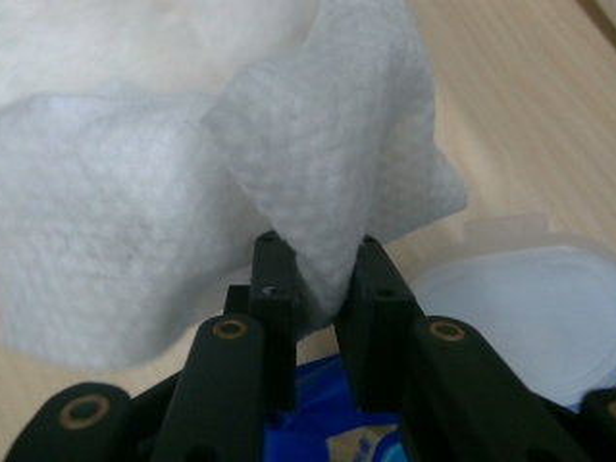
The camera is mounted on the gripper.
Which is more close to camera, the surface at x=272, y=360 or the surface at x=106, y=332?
The surface at x=272, y=360
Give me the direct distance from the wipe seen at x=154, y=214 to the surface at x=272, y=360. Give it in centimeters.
About 4.2 centimeters
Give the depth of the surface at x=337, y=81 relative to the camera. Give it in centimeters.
About 7.8 centimeters
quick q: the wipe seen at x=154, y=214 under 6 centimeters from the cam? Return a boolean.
False
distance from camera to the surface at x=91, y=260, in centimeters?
About 9.6 centimeters
